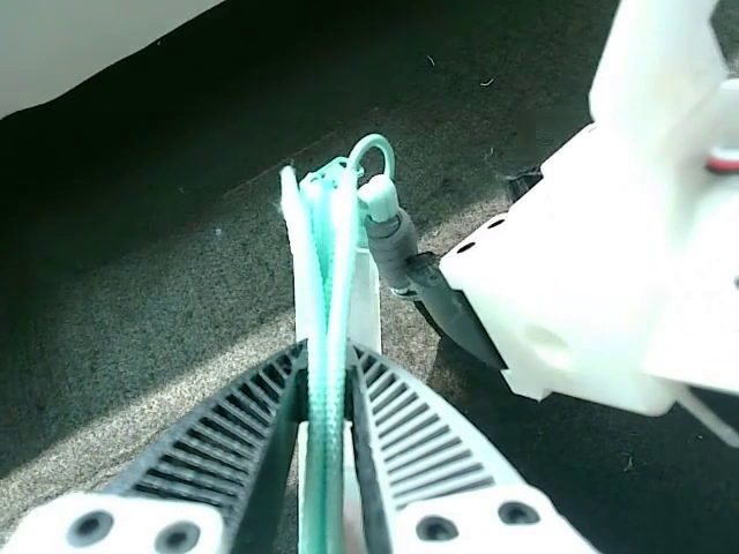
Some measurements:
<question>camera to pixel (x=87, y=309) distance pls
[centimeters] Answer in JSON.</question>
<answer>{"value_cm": 30.4}</answer>
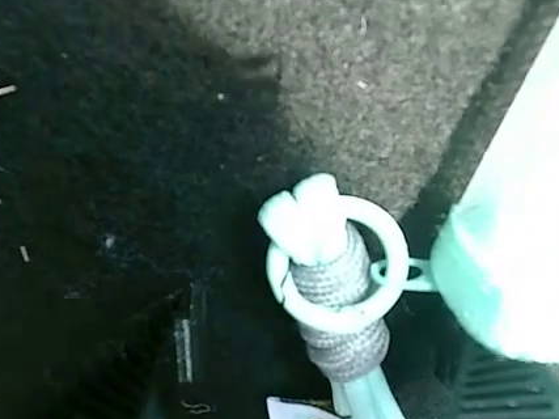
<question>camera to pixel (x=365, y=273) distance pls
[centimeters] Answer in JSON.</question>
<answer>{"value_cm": 11.0}</answer>
